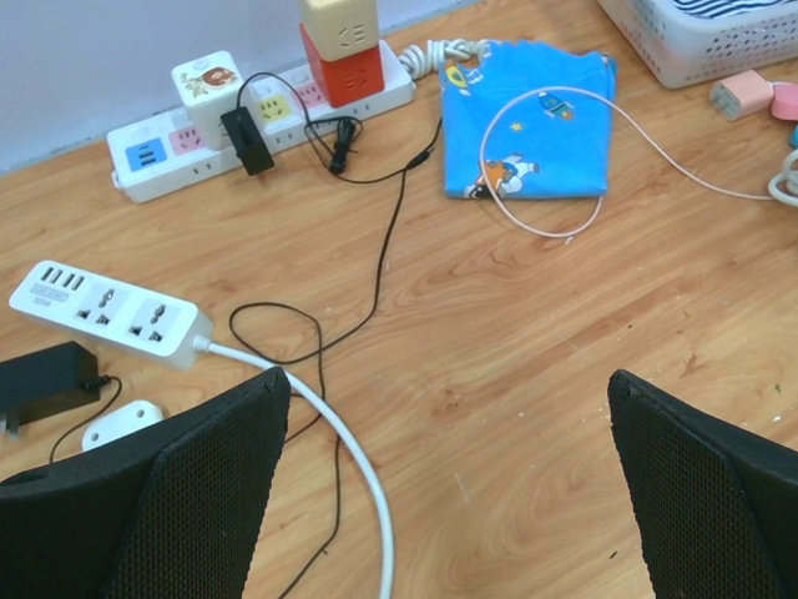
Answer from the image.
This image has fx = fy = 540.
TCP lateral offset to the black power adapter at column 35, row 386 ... 12.2 inches left.
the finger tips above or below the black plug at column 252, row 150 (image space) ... Below.
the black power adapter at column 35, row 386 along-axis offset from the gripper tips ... 4.8 inches.
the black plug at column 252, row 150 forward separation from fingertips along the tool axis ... 12.6 inches.
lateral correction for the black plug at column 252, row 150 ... 6.9 inches left.
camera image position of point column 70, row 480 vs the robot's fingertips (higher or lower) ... Lower.
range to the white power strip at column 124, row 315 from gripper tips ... 15.0 inches.
